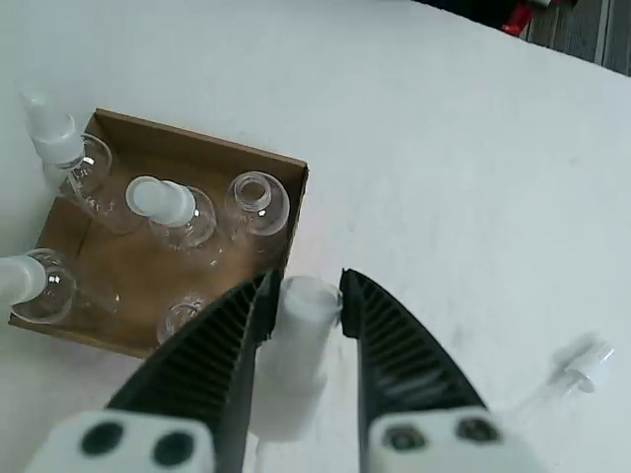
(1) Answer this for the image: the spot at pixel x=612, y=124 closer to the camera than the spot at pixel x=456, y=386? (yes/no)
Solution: No
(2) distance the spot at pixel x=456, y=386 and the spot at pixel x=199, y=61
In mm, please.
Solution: 402 mm
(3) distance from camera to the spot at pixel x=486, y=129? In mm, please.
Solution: 426 mm
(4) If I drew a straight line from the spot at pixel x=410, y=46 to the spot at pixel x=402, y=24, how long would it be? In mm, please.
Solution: 27 mm
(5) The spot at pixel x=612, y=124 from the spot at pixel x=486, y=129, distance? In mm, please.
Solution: 132 mm
